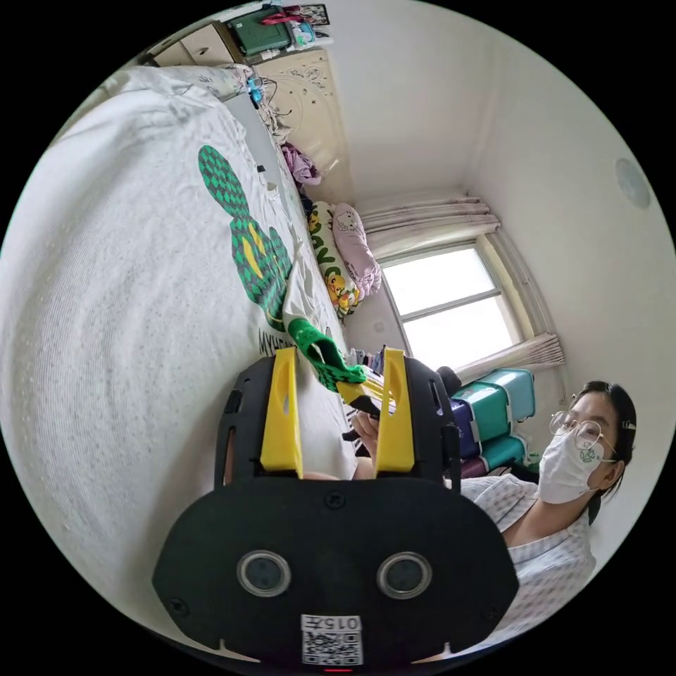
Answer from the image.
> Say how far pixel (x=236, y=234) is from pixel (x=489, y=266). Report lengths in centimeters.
The distance is about 339.8 centimeters.
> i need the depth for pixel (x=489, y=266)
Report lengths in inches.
93.5 inches.
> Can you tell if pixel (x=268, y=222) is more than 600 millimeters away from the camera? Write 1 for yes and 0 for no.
0
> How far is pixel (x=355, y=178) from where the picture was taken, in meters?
Estimated at 2.112 meters.
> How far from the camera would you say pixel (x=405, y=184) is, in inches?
About 89.9 inches from the camera.
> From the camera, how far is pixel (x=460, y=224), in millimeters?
That's 2180 millimeters.
